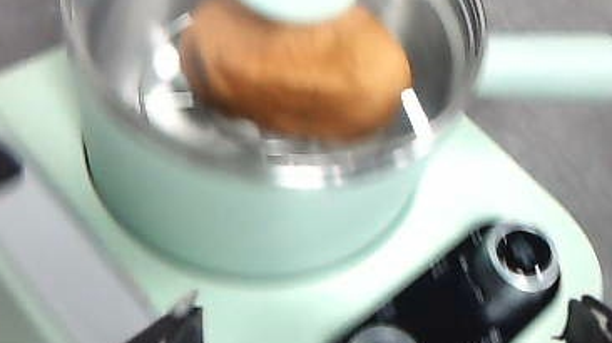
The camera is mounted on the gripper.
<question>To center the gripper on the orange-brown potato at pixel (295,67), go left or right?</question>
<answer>Confirmed: left.</answer>
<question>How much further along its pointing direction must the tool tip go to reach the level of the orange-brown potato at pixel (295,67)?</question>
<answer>172 millimeters in the pointing direction.</answer>
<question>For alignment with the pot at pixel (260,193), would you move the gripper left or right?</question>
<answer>Easy: left.</answer>
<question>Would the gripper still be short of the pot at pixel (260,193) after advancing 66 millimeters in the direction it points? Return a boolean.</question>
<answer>True</answer>
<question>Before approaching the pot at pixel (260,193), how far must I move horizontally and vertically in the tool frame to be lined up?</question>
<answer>Move the gripper 43 millimeters to the left and 33 millimeters down.</answer>
